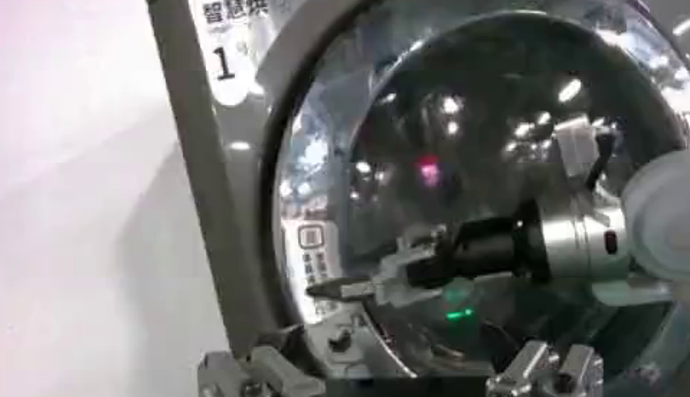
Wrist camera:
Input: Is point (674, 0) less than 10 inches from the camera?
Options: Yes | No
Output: No
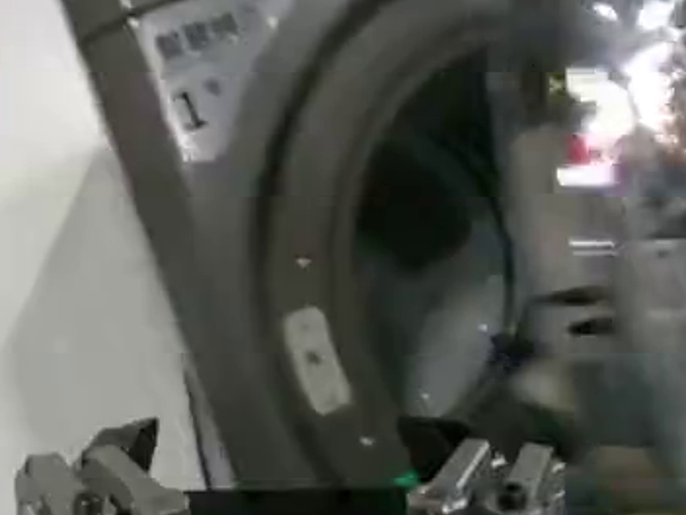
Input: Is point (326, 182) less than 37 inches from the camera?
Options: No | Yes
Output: Yes
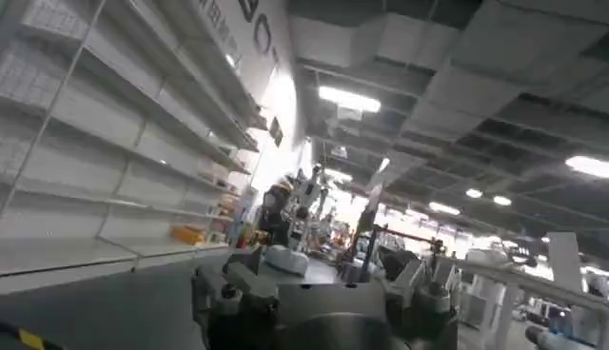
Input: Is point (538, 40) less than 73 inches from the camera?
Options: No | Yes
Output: No
